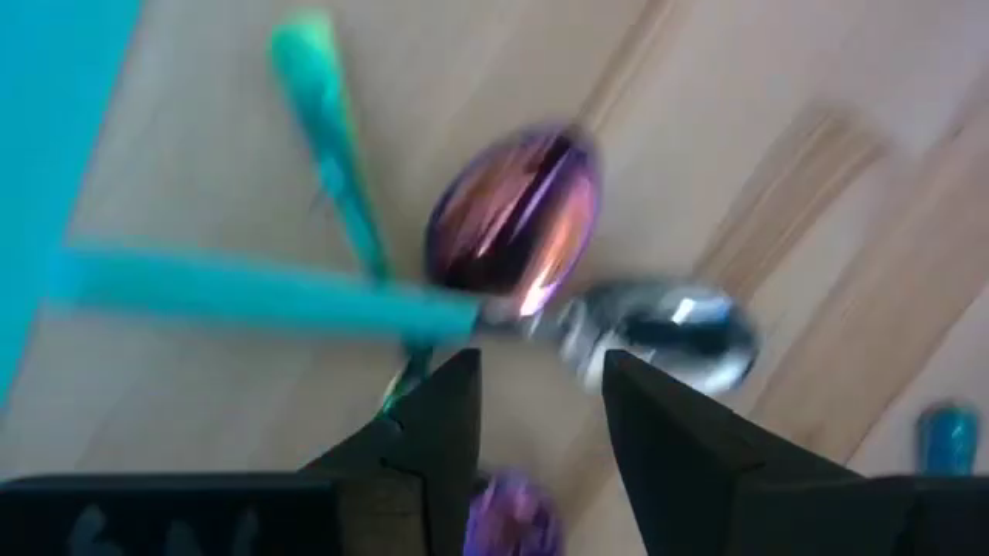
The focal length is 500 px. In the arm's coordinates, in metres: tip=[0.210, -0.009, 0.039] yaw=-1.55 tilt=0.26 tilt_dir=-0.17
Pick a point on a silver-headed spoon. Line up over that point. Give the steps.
Silver-headed spoon: at (665, 331)
Going straight down, the gripper lands at: (522, 328)
Offset right in the picture ~ 0.043 m
Offset up in the picture ~ 0.000 m
Picture right, in the arm's axes = (cos(yaw), sin(yaw)) = (cos(-1.55), sin(-1.55)) = (0.021, -1.000)
Picture up, in the arm's axes = (-sin(yaw), cos(yaw)) = (1.000, 0.021)
Move = offset right * picture right + offset up * picture up = 0.043 * (0.021, -1.000) + 0.000 * (1.000, 0.021) = (0.001, -0.043) m
Goal = tip + move = (0.210, -0.009) + (0.001, -0.043) = (0.211, -0.052) m
Length of the move = sqrt(0.001**2 + (-0.043)**2) = 0.043 m
Already lined up (within 0.02 m)? 0.043 >= 0.02, so no
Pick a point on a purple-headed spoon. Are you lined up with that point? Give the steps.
Purple-headed spoon: at (513, 218)
Going straight down, the gripper lands at: (522, 328)
Offset right in the picture ~ -0.004 m
Offset up in the picture ~ 0.034 m
Picture right, in the arm's axes = (cos(yaw), sin(yaw)) = (cos(-1.55), sin(-1.55)) = (0.021, -1.000)
Picture up, in the arm's axes = (-sin(yaw), cos(yaw)) = (1.000, 0.021)
Move = offset right * picture right + offset up * picture up = -0.004 * (0.021, -1.000) + 0.034 * (1.000, 0.021) = (0.034, 0.005) m
Goal = tip + move = (0.210, -0.009) + (0.034, 0.005) = (0.244, -0.004) m
Length of the move = sqrt(0.034**2 + 0.005**2) = 0.034 m
Lined up (within 0.02 m)? 0.034 >= 0.02, so no
